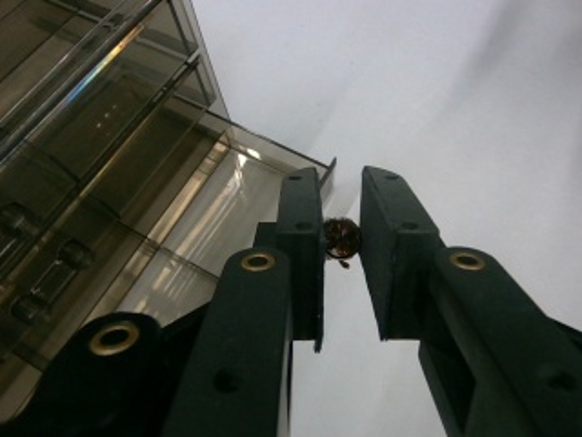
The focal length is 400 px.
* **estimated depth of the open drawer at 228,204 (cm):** 22.6
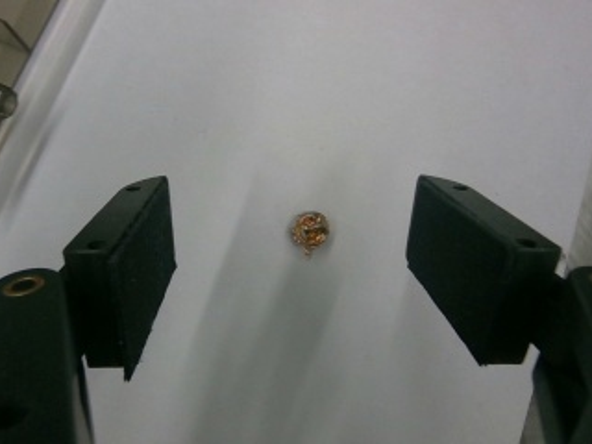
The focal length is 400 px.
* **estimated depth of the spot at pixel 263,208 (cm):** 14.2
